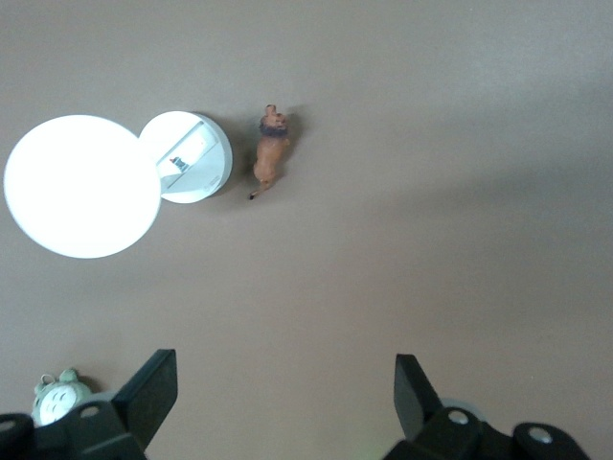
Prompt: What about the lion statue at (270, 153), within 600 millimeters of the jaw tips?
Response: yes

